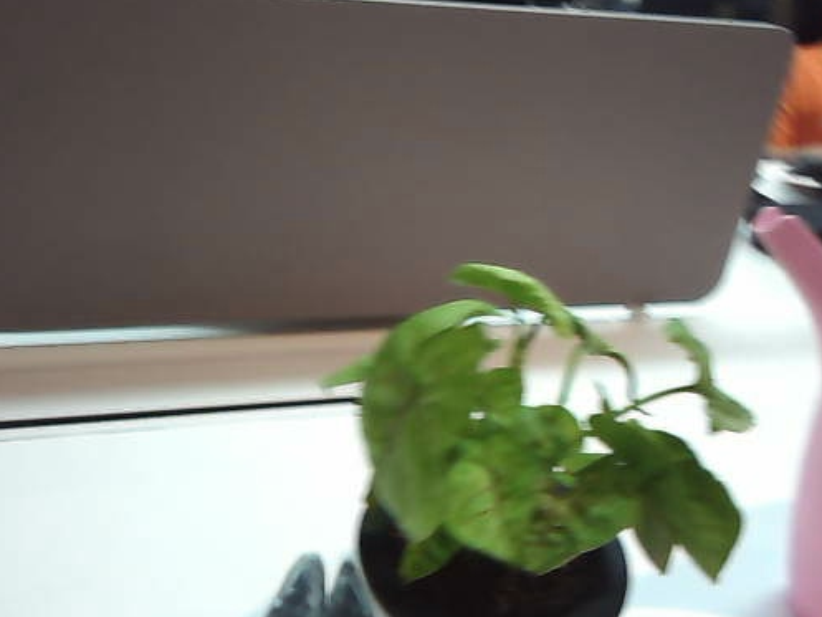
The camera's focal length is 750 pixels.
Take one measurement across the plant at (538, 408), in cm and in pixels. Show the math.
True span ≈ 12.6 cm
Opposite edges: (538, 282), (538, 573)
Span in pixels = 573 - 282 = 291 px
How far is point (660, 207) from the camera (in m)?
0.84
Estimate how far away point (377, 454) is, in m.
0.28
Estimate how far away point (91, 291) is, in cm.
72.2
